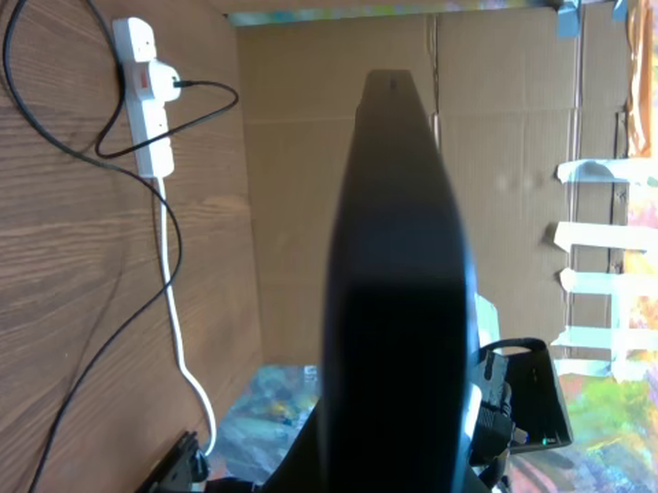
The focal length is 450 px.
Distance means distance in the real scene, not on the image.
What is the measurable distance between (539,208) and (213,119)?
0.728 metres

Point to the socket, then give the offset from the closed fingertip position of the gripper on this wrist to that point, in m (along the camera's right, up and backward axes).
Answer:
(143, 95), offset (-0.246, 0.230, -0.499)

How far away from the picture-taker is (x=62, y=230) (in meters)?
0.499

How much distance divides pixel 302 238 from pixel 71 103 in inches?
24.59

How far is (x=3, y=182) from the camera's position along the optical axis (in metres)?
0.430

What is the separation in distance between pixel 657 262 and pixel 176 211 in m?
1.027

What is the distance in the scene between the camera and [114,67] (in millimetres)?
592

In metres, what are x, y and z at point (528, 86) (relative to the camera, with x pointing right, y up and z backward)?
(0.436, 0.350, -0.940)

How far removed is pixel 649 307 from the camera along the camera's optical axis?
3.220 feet

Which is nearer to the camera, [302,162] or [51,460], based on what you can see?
[51,460]

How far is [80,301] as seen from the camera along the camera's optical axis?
1.707 feet

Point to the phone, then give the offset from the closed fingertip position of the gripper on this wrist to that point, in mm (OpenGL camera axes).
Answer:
(395, 260), offset (1, 32, 43)

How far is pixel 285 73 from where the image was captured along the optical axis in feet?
3.343

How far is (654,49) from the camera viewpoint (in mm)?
886

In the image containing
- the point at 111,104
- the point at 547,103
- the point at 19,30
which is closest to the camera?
the point at 19,30

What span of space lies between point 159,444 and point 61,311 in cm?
28.7

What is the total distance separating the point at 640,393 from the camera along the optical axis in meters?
1.020

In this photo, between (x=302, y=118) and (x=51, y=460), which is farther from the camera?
(x=302, y=118)

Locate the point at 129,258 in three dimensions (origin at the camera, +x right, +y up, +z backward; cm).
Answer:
(-26.4, -1.5, -61.3)
